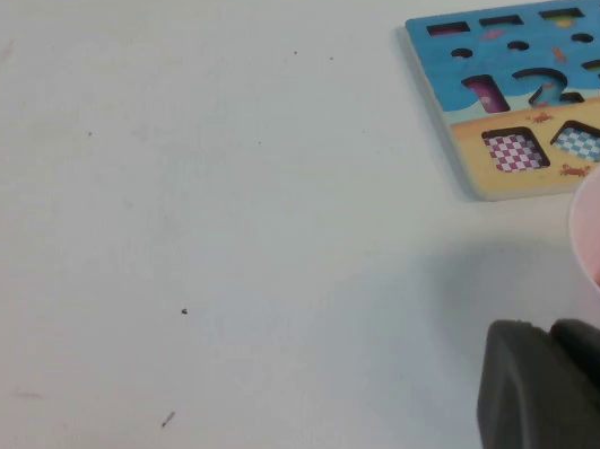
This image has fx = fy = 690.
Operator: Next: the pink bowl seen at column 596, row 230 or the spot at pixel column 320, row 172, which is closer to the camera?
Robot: The pink bowl seen at column 596, row 230, I think.
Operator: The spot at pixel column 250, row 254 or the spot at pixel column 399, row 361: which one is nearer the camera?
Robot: The spot at pixel column 399, row 361 is closer to the camera.
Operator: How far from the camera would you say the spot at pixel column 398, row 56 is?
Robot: It's about 39.5 centimeters away.
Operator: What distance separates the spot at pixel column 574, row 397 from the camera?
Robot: About 8.6 centimeters from the camera.
